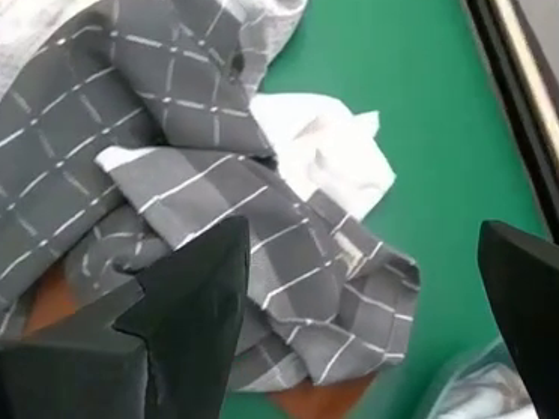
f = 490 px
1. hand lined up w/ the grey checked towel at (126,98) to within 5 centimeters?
Nope.
